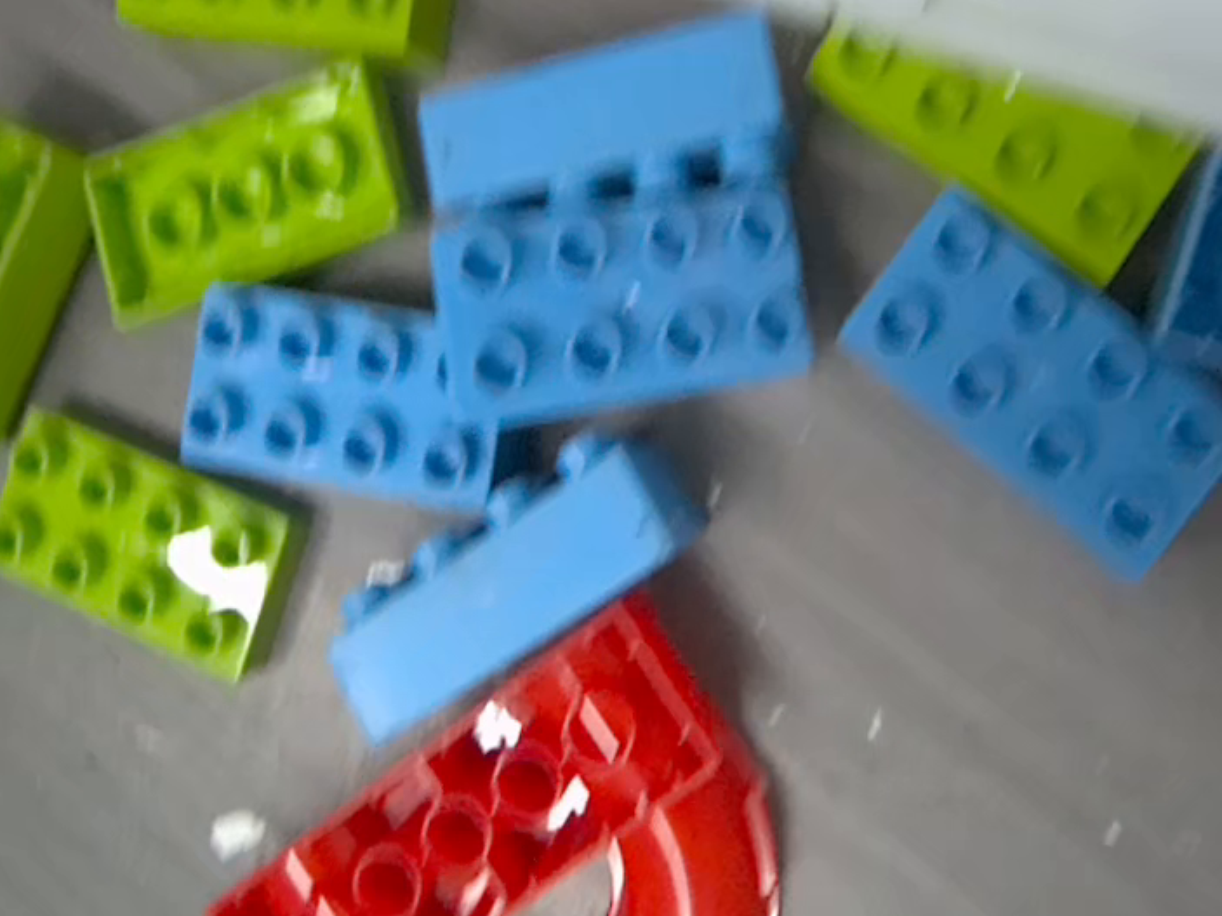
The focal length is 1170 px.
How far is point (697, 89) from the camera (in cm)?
19.9
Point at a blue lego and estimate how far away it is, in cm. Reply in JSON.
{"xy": [320, 398], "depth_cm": 22.2}
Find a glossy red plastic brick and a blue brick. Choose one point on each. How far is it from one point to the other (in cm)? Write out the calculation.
Glossy red plastic brick: at (588, 739), depth ~ 20.8 cm
Blue brick: at (981, 327), depth ~ 19.9 cm
Difference in the image plane ~ 9.6 cm
Depth difference = 20.8 - 19.9 = 0.9 cm
Distance = sqrt(difference in the image plane**2 + depth difference**2) = sqrt(9.6**2 + 0.9**2) = 9.6 cm
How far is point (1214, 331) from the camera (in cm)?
19.2
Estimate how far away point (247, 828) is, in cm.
24.0
